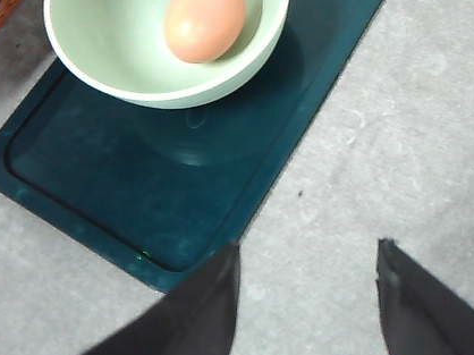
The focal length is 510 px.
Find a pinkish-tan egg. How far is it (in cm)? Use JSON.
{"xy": [208, 10], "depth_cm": 28.9}
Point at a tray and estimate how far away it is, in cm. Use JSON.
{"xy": [154, 187], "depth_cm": 30.2}
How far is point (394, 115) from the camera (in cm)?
31.2
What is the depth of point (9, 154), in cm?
31.4
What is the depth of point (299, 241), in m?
0.291
